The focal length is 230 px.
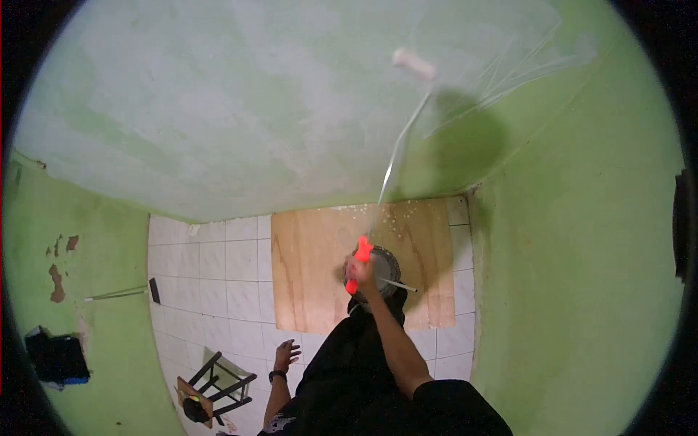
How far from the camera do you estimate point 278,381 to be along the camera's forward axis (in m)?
0.491

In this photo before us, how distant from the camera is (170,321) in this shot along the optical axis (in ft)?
5.100

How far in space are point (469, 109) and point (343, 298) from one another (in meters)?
1.230

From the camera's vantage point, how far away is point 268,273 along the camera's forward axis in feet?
4.843

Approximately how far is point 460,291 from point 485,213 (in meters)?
0.521

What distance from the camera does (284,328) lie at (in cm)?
142.3

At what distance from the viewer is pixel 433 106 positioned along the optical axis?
53.2cm

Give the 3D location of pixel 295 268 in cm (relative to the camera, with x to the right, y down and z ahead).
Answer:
(-35.9, 28.7, 147.5)

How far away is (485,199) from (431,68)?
100.2 cm

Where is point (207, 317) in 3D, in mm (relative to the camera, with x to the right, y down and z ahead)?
(-1201, 781, 1522)

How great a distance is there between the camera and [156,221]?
1.721 m

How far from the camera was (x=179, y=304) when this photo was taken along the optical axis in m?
1.577

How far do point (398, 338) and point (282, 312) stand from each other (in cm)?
120.0

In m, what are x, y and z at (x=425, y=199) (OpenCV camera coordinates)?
(0.516, -0.178, 1.442)

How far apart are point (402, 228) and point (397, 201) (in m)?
0.186

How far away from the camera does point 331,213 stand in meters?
1.529

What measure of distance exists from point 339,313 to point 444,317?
69.1 centimetres

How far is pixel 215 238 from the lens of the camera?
5.221ft
